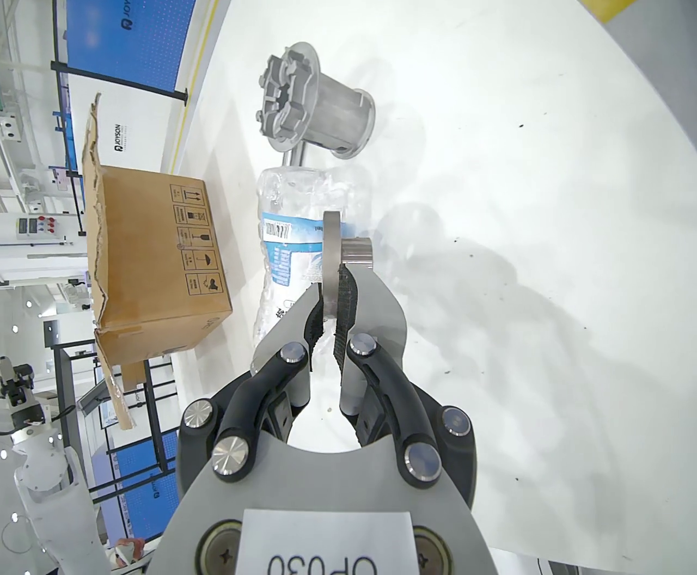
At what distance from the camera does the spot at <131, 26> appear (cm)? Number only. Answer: 197.0
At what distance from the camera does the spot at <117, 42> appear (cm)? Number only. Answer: 203.6
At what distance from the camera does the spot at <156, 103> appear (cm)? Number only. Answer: 262.8
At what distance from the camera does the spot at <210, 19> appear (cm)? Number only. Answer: 203.7
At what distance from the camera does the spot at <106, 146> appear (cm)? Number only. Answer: 285.3
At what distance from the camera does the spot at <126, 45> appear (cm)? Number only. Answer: 207.9
